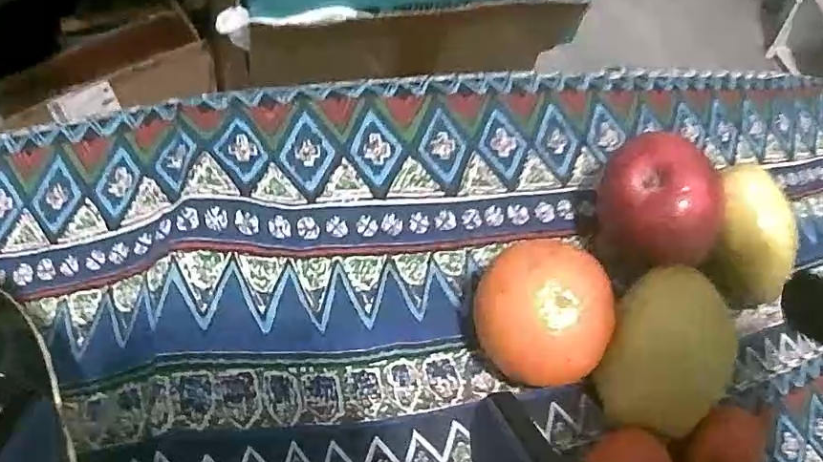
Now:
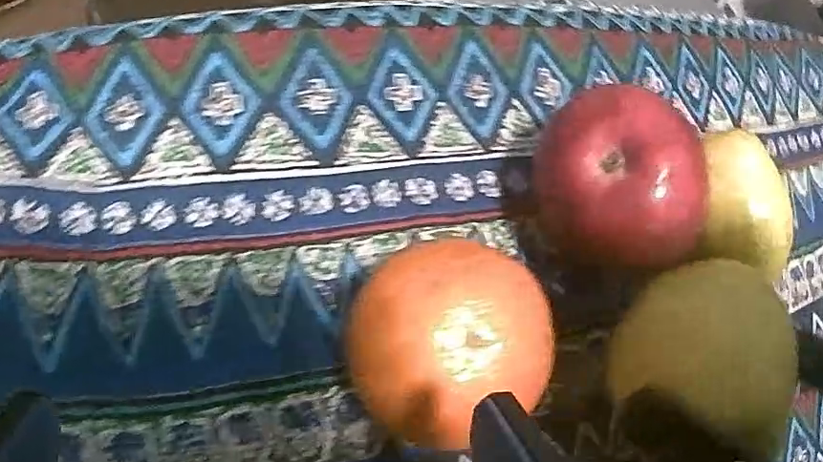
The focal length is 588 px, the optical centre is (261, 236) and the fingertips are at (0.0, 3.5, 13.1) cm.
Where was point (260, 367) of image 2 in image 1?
[412, 334]
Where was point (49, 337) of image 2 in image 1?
[264, 308]
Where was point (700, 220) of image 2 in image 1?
[717, 228]
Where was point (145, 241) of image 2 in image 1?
[329, 244]
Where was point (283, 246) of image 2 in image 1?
[424, 251]
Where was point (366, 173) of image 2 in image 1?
[479, 201]
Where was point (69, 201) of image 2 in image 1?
[272, 214]
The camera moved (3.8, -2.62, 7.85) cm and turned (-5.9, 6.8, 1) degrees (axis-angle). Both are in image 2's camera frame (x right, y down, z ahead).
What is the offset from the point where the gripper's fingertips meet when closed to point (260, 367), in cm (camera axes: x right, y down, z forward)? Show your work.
Same point in image 1: (412, 334)
Lens distortion: small
Corrected for the turn = (412, 334) rotated by (5.9, -6.8, -1) degrees = (339, 269)
Shift in y = 269 - 367 = -98 px
Pixels from centre = 269 - 236 = 33 px
Depth = (focal length · move down - pixels from centre · move ahead) / shift = (588 · (-2.62) - 33 · 7.85) / (-98) = (-1540.56 - 259.05) / (-98) = -1799.61 / (-98) = 18.4 cm
Right of the camera = (x - centre x) · depth / focal length = (260 - 261) · 18.4 / 588 = 0.0 cm
Down from the camera = (y - centre y) · depth / focal length = (367 - 236) · 18.4 / 588 = 4.1 cm
From the fingertips = (right, down, depth) - fingertips = (0.0, 4.1, 18.4) - (0.0, 3.5, 13.1) = (0.0, 0.6, 5.3) cm
Between the fingers? no
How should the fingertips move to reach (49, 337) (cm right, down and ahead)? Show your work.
Same point in image 1: (264, 308)
Lens distortion: too large to triangulate
Estimated depth ≈ 17.3 cm
Right of the camera ≈ -6.6 cm
Down from the camera ≈ 3.2 cm
From the fingertips = (right, down, depth) - fingertips = (-6.6, 3.2, 17.3) - (0.0, 3.5, 13.1) = (-6.6, -0.3, 4.2) cm
Between the fingers? no
